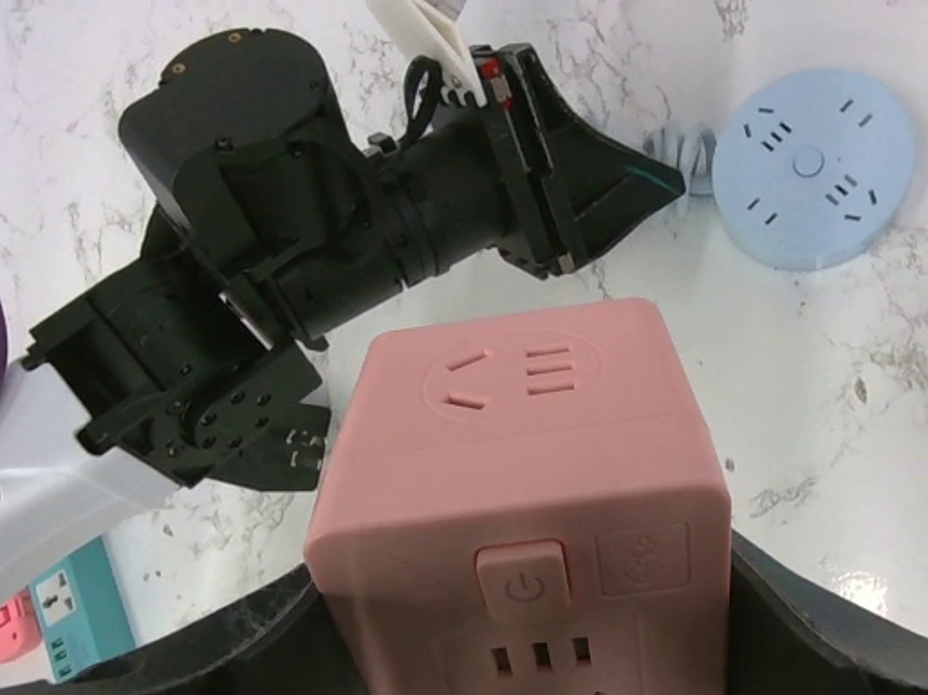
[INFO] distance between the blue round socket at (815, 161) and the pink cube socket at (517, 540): 34.3 centimeters
